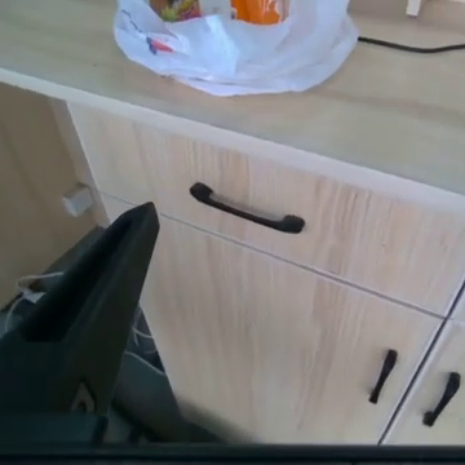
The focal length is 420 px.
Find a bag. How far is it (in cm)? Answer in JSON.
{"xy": [230, 52], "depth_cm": 33.7}
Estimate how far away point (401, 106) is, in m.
0.421
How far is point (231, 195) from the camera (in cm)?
44.5
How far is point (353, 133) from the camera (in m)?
0.388
